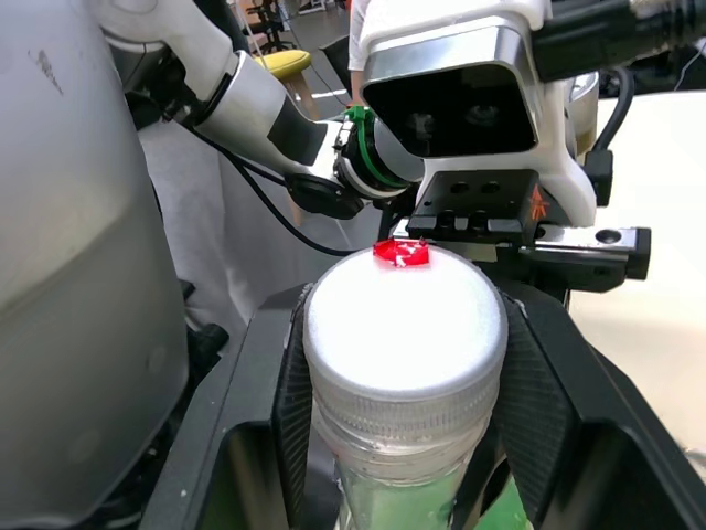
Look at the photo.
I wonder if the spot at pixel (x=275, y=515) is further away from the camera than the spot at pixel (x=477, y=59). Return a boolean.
false
